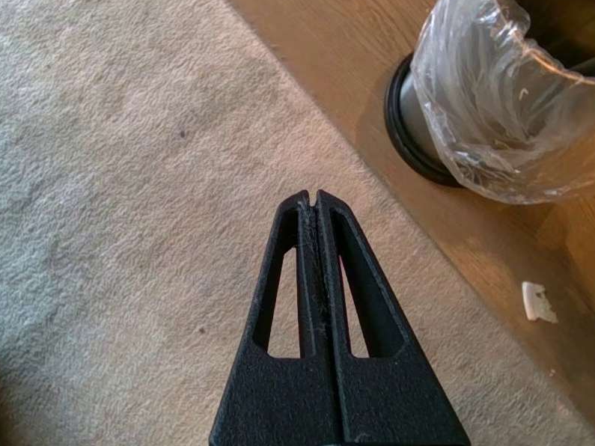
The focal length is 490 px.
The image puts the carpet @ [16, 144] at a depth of 692 millimetres.
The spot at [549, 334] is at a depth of 709 millimetres.
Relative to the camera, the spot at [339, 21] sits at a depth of 782 millimetres.
